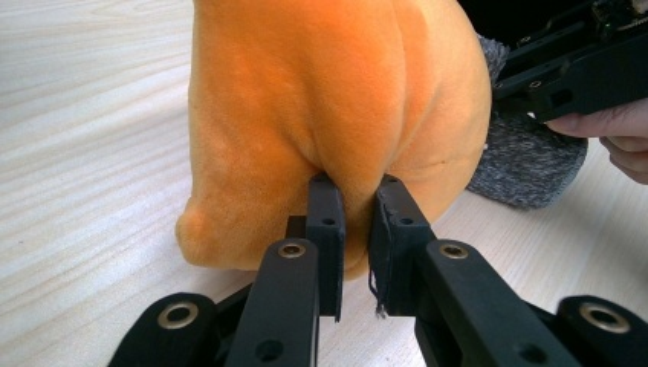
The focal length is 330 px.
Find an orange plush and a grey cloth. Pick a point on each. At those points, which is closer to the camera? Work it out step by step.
Orange plush: at (329, 98), depth ~ 9.5 cm
Grey cloth: at (524, 164), depth ~ 19.9 cm
Comparison: 9.5 < 19.9
Closer to the camera: orange plush
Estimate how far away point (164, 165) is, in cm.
16.8
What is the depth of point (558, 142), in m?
0.186
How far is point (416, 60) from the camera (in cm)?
9.8
